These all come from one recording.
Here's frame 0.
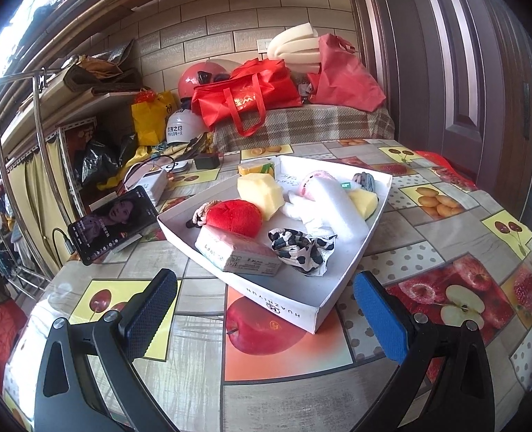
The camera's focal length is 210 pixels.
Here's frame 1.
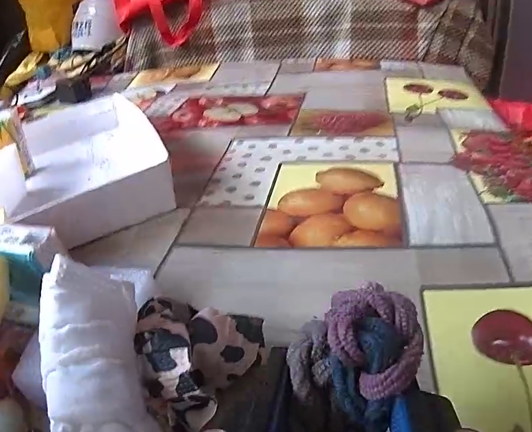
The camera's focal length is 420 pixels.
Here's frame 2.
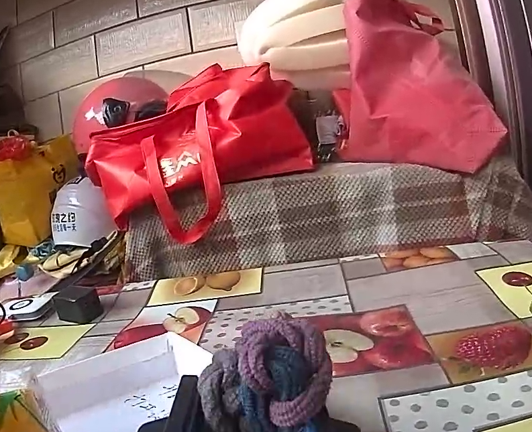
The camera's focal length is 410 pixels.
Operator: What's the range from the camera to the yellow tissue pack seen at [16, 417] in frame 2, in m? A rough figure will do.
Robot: Approx. 0.19 m
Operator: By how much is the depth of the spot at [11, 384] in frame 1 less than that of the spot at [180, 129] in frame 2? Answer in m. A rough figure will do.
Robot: 0.53 m
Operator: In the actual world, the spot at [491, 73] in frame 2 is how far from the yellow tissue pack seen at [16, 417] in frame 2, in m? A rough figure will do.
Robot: Approx. 0.88 m
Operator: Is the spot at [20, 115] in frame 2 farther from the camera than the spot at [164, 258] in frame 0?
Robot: Yep
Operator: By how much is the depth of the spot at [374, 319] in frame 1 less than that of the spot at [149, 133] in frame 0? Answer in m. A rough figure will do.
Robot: 0.71 m
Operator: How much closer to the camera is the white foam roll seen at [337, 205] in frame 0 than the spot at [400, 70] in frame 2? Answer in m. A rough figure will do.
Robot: 0.40 m
